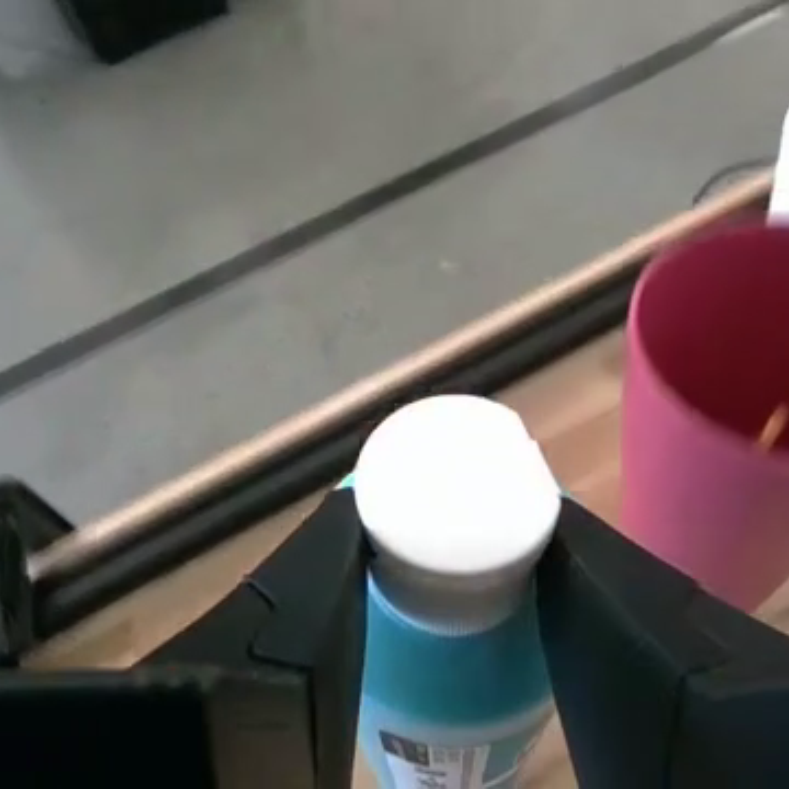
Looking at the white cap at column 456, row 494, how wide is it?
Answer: Just about 2.4 cm.
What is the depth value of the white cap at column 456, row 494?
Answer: 8.9 cm.
